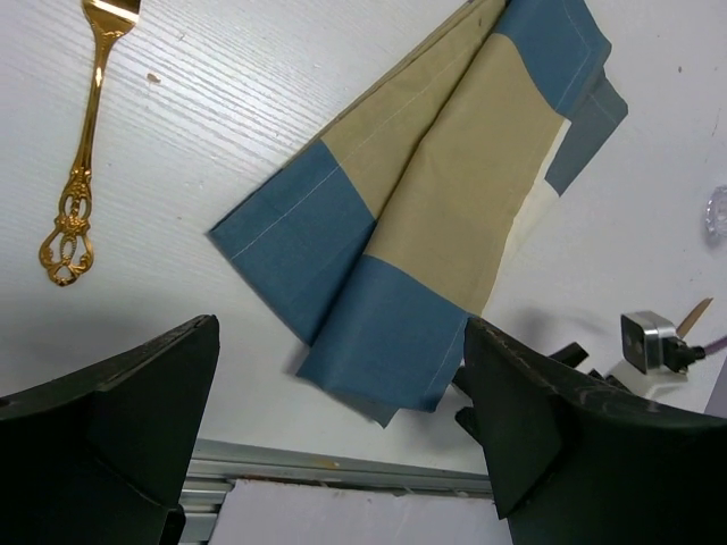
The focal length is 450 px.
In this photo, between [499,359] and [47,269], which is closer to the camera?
[499,359]

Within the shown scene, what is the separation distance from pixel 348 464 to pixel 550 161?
320 mm

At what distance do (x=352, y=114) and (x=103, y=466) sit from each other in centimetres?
27.1

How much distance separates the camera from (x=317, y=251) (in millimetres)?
315

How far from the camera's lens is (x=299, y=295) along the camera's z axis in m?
0.316

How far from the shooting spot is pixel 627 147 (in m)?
0.460

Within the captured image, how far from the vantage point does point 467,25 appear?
0.336 metres

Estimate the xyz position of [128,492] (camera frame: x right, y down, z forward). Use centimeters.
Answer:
(-4.8, 4.5, 9.3)

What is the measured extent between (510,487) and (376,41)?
0.295 metres

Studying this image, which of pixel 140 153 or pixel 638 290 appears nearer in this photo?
pixel 140 153

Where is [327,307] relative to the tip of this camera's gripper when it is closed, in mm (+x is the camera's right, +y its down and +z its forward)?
(-15, 5, 177)

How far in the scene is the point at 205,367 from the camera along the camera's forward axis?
0.138m

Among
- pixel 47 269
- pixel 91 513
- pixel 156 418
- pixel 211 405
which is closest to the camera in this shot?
pixel 91 513

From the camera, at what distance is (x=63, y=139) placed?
0.236m

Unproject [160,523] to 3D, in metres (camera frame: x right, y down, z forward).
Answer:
(-0.047, 0.060, 0.108)

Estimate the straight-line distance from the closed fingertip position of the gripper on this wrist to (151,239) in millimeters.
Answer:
171

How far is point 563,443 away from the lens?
0.077 metres

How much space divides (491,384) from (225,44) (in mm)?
248

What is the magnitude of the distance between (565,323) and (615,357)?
0.387ft

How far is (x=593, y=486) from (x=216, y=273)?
25.8 cm

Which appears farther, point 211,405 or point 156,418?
point 211,405

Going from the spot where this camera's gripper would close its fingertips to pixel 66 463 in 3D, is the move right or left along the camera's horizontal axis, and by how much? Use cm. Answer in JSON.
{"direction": "left", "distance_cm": 4.3}

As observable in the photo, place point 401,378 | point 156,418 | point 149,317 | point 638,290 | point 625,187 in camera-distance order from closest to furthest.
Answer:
point 156,418
point 149,317
point 401,378
point 625,187
point 638,290

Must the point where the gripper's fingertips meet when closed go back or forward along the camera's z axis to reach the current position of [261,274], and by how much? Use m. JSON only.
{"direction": "forward", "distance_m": 0.151}

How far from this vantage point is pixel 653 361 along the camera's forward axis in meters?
0.340

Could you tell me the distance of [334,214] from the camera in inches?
12.41

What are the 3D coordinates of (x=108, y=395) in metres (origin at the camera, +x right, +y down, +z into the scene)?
(-0.048, 0.023, 0.085)
